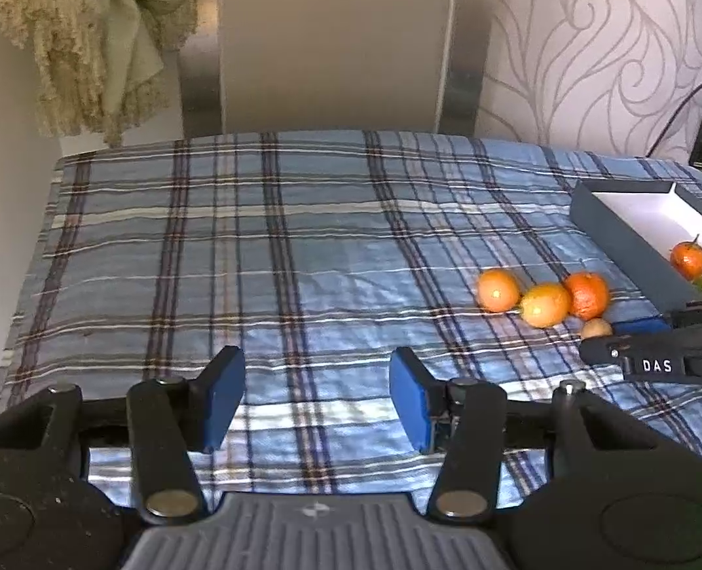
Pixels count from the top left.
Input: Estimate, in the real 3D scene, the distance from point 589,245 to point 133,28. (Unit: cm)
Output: About 48.9 cm
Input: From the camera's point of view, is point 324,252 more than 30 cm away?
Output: Yes
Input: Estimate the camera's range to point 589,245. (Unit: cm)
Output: About 43.0 cm
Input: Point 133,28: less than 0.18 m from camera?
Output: No
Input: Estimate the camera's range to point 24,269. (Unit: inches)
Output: About 15.3 in
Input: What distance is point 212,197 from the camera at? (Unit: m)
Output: About 0.433 m
